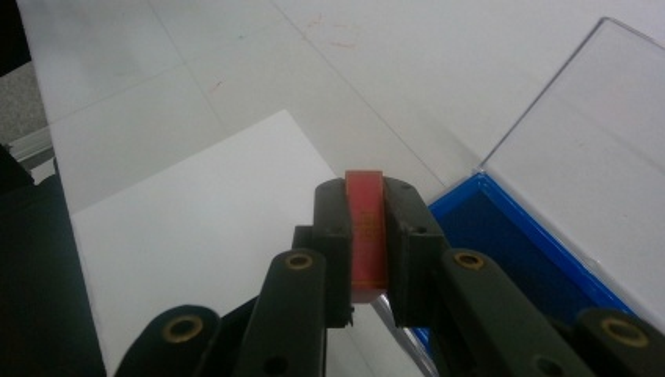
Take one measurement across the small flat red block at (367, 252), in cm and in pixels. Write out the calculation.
Physical span ≈ 3.8 cm
Edge pixels: (363, 169), (370, 299)
Span in the image = √((370 - 363)² + (299 - 169)²) = 130 px
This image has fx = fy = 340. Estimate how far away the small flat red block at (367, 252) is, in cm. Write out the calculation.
Depth = focal length × physical span / span in the image = 340 × 3.8 / 130 = 9.9 cm
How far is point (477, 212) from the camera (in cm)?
17.2
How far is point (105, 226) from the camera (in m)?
0.198
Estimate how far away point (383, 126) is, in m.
0.222
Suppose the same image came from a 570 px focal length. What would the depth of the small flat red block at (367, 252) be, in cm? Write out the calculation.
Depth = focal length × physical span / span in the image = 570 × 3.8 / 130 = 16.7 cm
